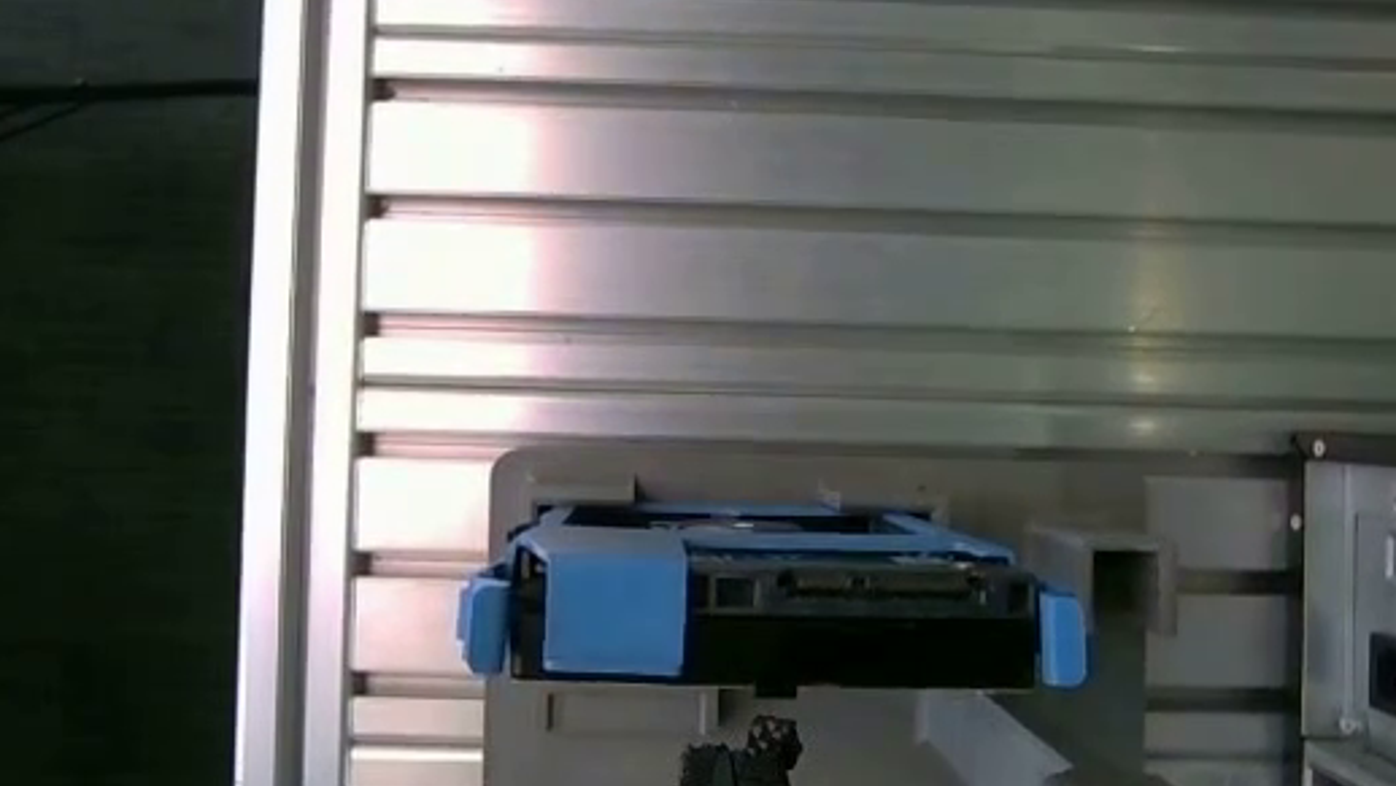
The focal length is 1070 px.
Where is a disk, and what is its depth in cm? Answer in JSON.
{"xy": [779, 606], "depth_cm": 20.2}
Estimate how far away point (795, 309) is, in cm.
35.7
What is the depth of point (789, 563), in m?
0.207
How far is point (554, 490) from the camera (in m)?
0.336
